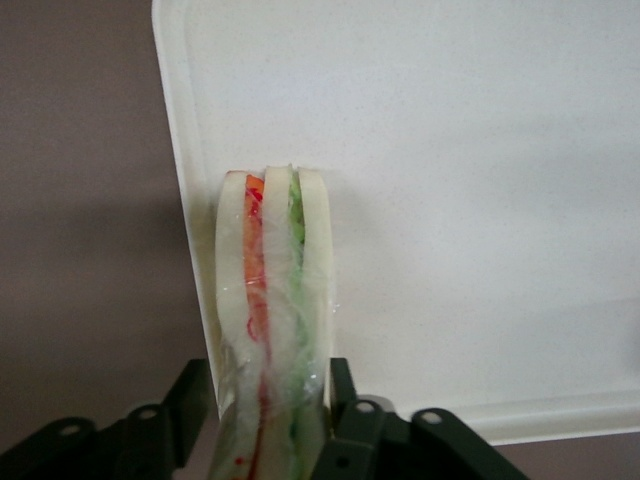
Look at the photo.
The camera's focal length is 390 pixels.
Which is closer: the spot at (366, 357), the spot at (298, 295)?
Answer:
It looks like the spot at (298, 295) is nearer.
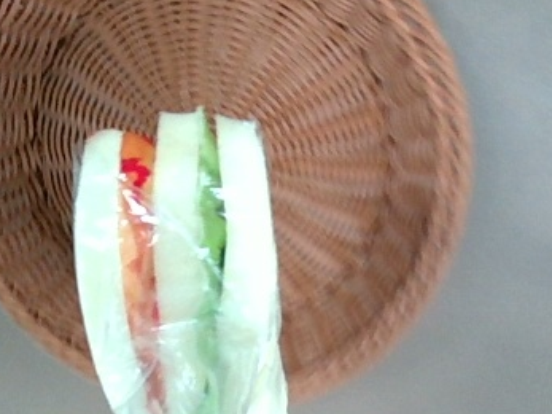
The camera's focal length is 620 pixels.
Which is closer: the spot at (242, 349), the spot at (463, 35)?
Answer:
It looks like the spot at (242, 349) is nearer.
